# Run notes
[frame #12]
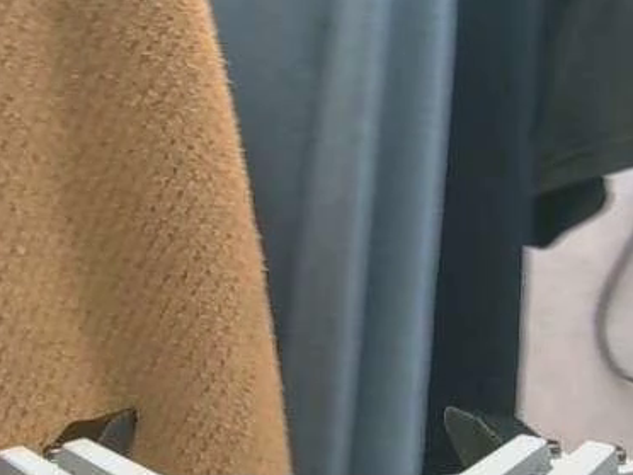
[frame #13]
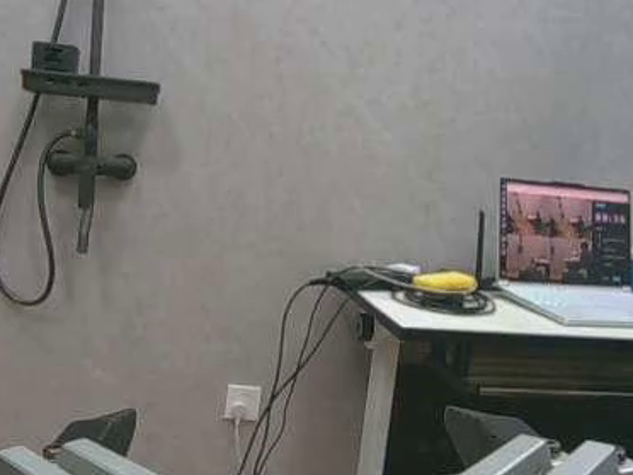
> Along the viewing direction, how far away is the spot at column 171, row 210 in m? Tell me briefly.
1.51 m from the camera.
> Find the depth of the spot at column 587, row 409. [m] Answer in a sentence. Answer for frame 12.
I'd say 1.44 m.
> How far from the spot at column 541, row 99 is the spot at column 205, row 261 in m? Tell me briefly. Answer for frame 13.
Estimated: 0.90 m.
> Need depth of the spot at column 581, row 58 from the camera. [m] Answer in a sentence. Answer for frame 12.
The camera is 0.46 m from the spot at column 581, row 58.
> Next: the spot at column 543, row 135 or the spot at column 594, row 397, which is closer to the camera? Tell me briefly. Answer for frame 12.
The spot at column 543, row 135.
